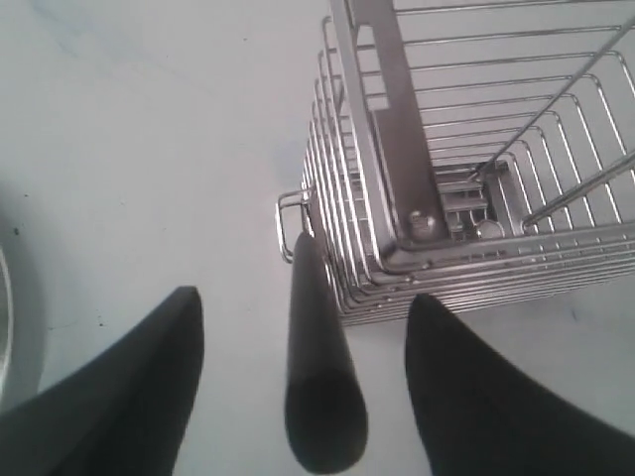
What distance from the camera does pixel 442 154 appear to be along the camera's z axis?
0.363 m

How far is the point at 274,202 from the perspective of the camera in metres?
0.334

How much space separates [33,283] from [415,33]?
0.335 m

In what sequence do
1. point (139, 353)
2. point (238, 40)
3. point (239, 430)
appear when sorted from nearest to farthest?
point (139, 353) → point (239, 430) → point (238, 40)

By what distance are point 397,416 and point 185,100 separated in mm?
258

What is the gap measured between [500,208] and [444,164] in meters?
0.051

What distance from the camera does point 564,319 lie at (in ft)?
1.064

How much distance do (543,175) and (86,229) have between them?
0.318m

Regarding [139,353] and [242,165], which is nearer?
[139,353]

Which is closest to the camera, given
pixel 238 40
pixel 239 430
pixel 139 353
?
pixel 139 353

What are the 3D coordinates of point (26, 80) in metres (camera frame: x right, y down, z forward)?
(-0.206, -0.096, 0.351)

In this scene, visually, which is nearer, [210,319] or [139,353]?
[139,353]

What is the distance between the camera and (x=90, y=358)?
28.5cm

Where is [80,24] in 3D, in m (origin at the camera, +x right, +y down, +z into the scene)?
(-0.179, -0.146, 0.375)

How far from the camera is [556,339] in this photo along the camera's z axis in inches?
12.55

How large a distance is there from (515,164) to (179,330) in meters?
0.317

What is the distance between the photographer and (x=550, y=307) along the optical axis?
326 mm

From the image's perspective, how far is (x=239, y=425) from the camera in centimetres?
27.9

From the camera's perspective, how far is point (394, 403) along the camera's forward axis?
0.293m

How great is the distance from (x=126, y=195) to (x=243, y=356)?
131 millimetres

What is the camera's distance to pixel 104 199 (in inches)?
12.69

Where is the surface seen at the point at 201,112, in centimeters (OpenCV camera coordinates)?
(-8.3, -7.5, 35.6)
